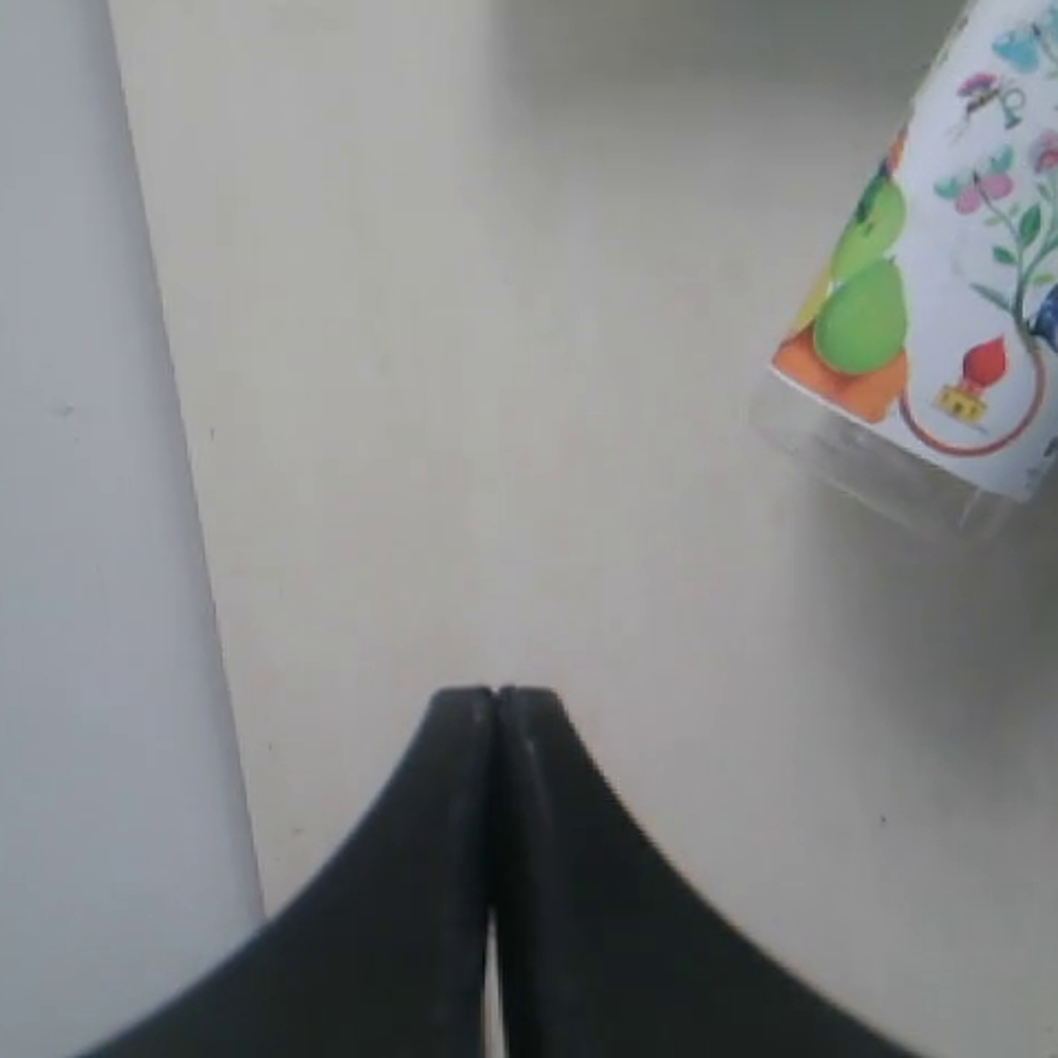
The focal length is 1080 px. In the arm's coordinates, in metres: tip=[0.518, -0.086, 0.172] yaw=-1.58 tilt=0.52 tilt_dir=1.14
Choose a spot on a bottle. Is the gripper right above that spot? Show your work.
Bottle: at (1023, 225)
Going straight down, the gripper lands at: (842, 500)
Offset right in the image: about 0.041 m
Offset up in the image: about 0.065 m
Image right, in the arm's axes = (cos(yaw), sin(yaw)) = (cos(-1.58), sin(-1.58)) = (-0.009, -1.000)
Image up, in the arm's axes = (-sin(yaw), cos(yaw)) = (1.000, -0.009)
Move = offset right * image right + offset up * image up = 0.041 * (-0.009, -1.000) + 0.065 * (1.000, -0.009) = (0.065, -0.042) m
Target = tip + move = (0.518, -0.086) + (0.065, -0.042) = (0.583, -0.128) m
Distance to move = sqrt(0.065^2 + (-0.042)^2) = 0.077 m
Lined up (within 0.02 m)? 0.077 >= 0.02, so no
